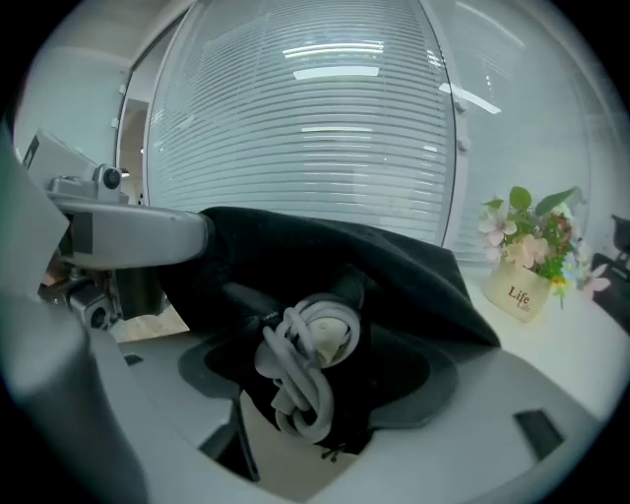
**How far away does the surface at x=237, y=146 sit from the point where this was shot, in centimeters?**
32 cm

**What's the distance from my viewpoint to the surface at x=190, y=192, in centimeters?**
39 cm

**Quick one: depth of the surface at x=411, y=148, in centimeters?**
25 cm

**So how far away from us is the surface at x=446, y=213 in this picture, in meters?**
0.27 m

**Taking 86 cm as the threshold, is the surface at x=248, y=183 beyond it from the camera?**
no

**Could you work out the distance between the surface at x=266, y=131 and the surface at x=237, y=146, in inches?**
4 in

